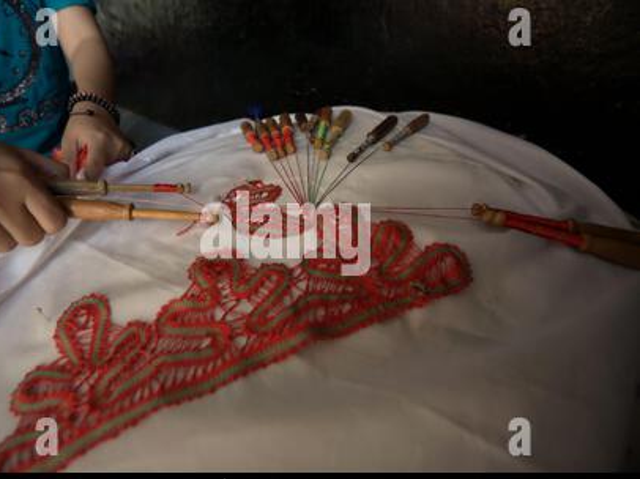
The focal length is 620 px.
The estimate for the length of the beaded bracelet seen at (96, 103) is 6.0 cm.
